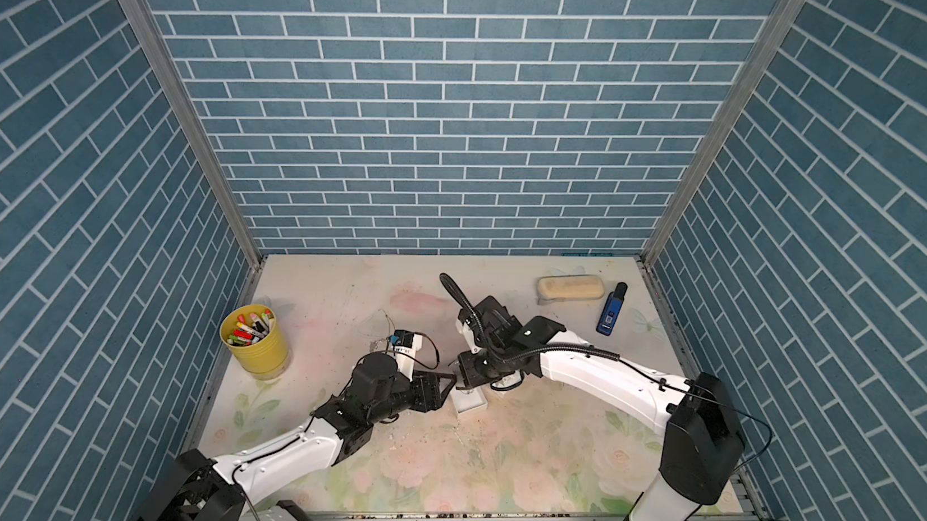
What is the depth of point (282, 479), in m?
0.517
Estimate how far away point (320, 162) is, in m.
1.027
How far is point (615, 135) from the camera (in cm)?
97.8
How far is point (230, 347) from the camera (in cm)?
86.5
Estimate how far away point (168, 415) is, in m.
0.873
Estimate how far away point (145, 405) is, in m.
0.799
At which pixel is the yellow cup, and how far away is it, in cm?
(267, 358), 90.4 cm
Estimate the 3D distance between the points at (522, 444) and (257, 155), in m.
0.920
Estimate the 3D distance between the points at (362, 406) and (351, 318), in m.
0.473
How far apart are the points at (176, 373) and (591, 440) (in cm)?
91.1
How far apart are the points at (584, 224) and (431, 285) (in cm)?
47.6
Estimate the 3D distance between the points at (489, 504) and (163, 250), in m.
0.838
